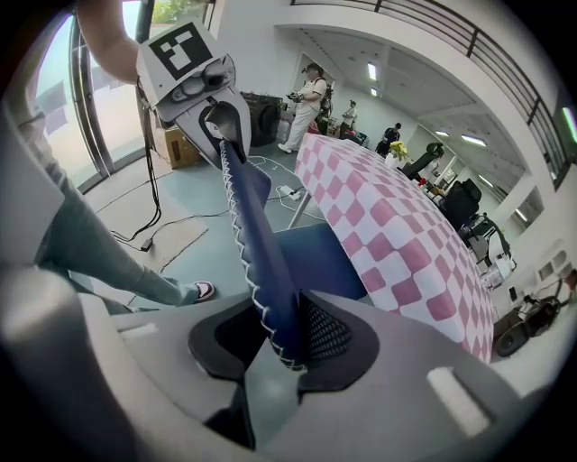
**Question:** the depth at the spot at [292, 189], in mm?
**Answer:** 1550 mm

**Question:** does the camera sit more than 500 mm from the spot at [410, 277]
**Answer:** no

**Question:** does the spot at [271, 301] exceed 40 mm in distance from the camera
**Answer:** yes

